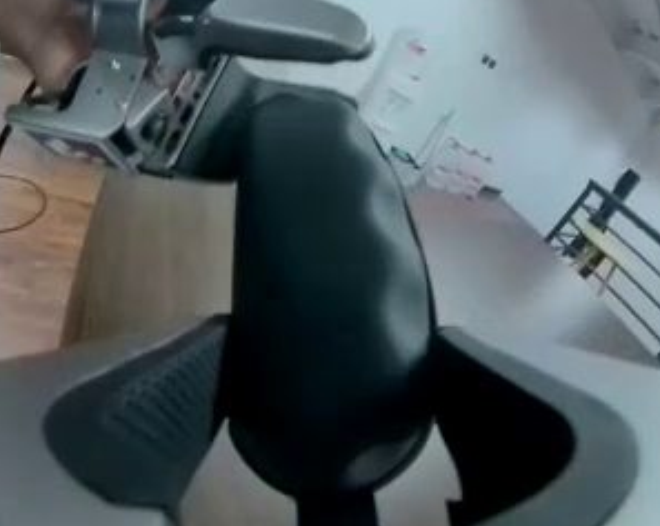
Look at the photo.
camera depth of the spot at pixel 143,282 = 31.4 cm
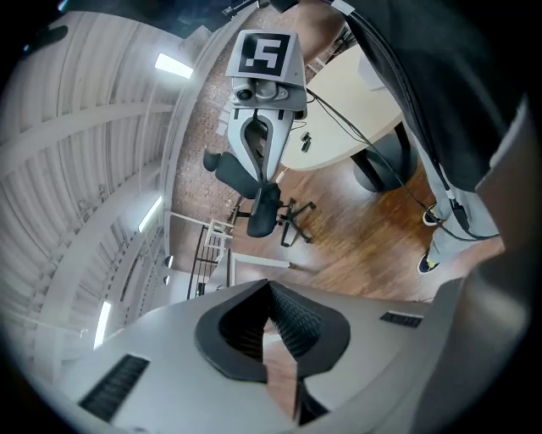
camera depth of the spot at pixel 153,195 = 336.5 cm
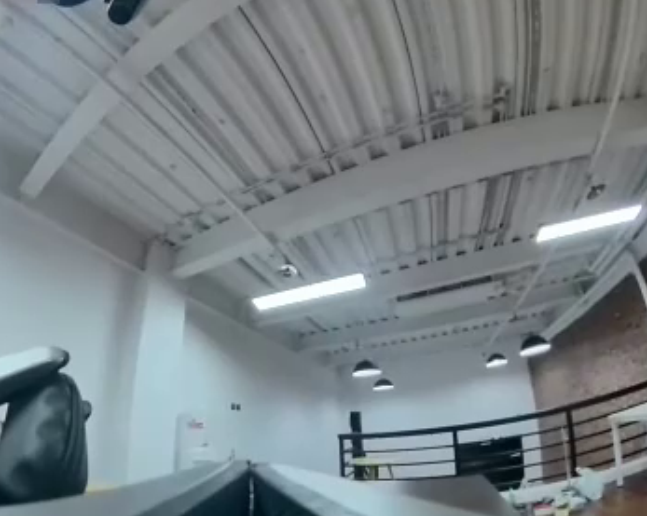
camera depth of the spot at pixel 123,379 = 190.3 cm
